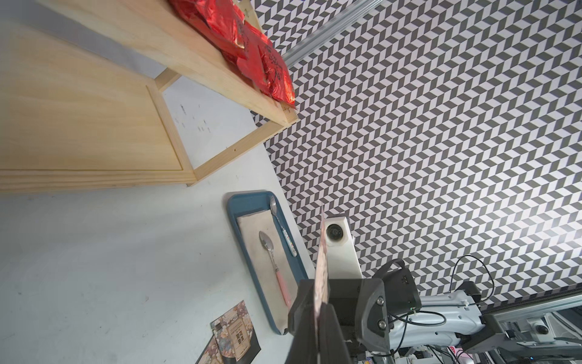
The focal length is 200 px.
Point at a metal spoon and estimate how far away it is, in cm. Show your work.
Pixel: (273, 201)
Edges: (270, 198), (294, 256)
Size in the image = √((294 - 270)² + (256 - 198)²) = 63 px
Physical size ≈ 18.1 cm
Depth = focal length × physical size / size in the image = 200 × 18.1 / 63 = 57.5 cm
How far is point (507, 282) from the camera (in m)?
0.622
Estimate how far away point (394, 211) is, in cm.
68.4
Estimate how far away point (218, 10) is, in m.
0.158
